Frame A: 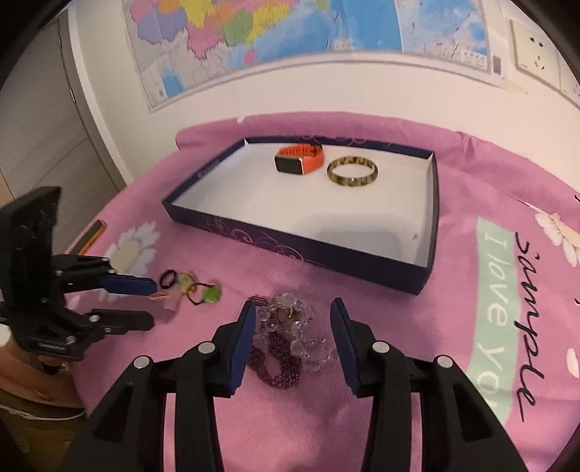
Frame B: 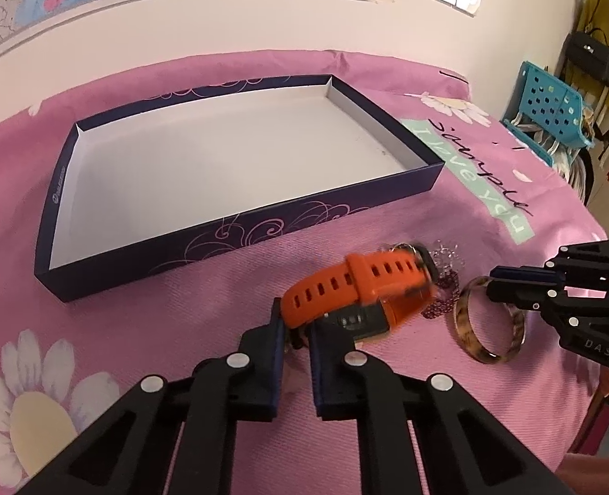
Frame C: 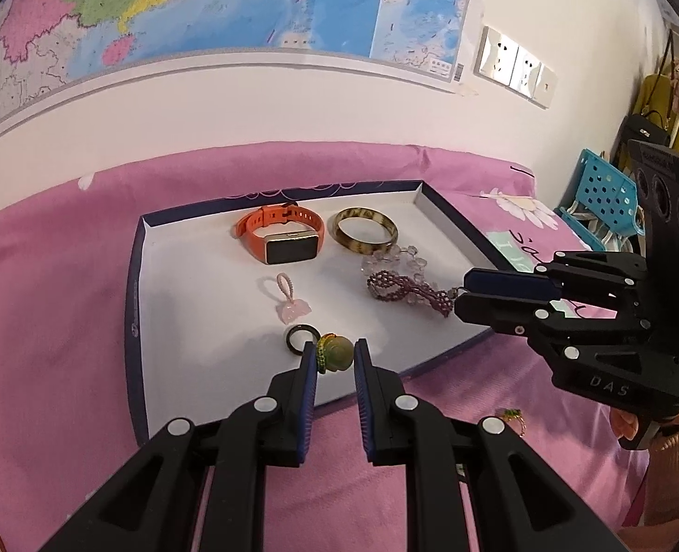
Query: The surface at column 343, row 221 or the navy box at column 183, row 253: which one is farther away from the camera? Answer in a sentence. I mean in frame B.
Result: My answer is the surface at column 343, row 221.
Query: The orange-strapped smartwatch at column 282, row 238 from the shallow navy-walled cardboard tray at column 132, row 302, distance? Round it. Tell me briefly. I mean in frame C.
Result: Around 12 centimetres, point to point.
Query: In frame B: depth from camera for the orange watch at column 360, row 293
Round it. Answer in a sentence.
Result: It's roughly 9 centimetres from the lens.
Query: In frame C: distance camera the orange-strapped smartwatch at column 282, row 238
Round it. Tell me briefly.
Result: Looks like 21 centimetres.
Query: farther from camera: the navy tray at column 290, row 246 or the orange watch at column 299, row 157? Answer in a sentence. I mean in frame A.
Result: The orange watch lies farther out.
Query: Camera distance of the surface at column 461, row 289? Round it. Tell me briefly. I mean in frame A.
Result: Depth: 13 centimetres.
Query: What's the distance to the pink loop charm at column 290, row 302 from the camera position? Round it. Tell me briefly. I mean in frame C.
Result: Approximately 20 centimetres.
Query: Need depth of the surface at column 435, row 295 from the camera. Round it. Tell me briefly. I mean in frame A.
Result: Around 14 centimetres.
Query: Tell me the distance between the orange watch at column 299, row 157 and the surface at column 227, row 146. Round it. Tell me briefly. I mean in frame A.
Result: Somewhere around 27 centimetres.
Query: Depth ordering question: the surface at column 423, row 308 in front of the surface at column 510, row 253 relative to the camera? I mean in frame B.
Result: yep
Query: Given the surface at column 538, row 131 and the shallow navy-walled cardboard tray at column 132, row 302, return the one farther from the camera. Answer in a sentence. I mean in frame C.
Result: The surface at column 538, row 131 is further.
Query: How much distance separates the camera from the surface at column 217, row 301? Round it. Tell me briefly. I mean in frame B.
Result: 14 centimetres from the camera.
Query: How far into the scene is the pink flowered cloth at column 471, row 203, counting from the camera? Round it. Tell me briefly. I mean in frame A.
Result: Looks like 18 centimetres.
